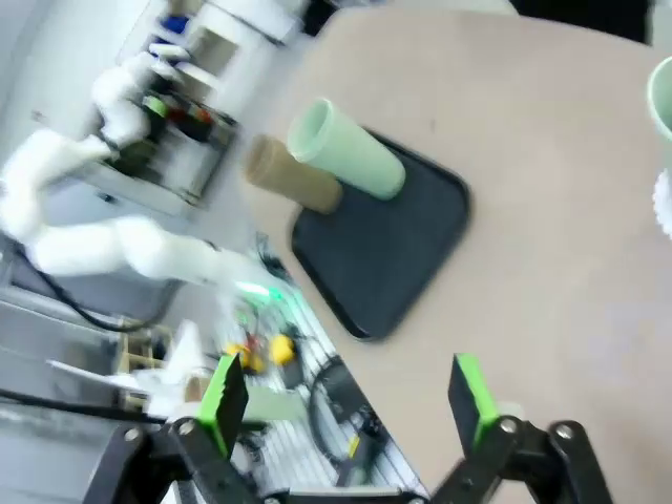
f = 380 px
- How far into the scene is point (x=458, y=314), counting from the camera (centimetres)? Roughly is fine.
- 44 centimetres
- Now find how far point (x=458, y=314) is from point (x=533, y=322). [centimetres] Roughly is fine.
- 10 centimetres
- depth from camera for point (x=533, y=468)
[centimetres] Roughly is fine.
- 8 centimetres
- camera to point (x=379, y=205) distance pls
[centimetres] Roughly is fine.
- 59 centimetres
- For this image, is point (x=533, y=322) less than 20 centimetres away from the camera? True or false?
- False
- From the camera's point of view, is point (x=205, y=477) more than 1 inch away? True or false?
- True
